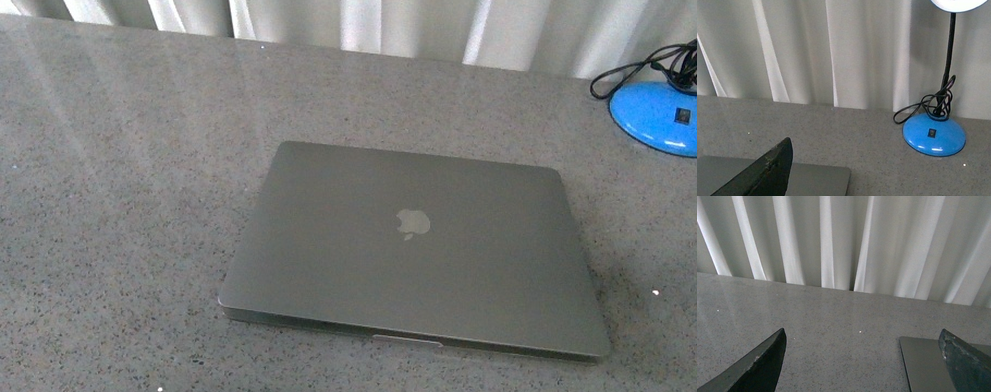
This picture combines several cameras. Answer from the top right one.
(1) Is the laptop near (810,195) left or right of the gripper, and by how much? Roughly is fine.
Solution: 11 centimeters left
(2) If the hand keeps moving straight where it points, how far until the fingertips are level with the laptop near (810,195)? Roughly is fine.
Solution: 20 centimeters
